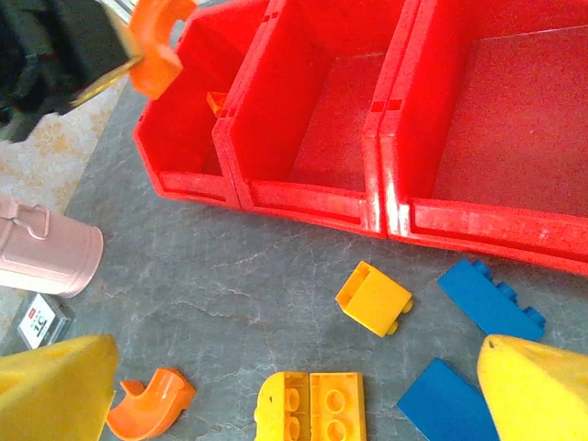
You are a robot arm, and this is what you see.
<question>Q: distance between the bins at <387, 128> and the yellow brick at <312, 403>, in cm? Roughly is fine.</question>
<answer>17 centimeters</answer>
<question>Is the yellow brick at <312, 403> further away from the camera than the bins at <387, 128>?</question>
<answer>yep</answer>
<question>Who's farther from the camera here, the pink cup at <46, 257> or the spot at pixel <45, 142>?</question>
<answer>the spot at pixel <45, 142></answer>
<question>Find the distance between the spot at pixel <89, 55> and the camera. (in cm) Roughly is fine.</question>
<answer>20 centimeters</answer>
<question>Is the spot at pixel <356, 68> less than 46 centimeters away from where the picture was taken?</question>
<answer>yep</answer>
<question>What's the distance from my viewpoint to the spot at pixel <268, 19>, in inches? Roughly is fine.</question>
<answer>11 inches</answer>
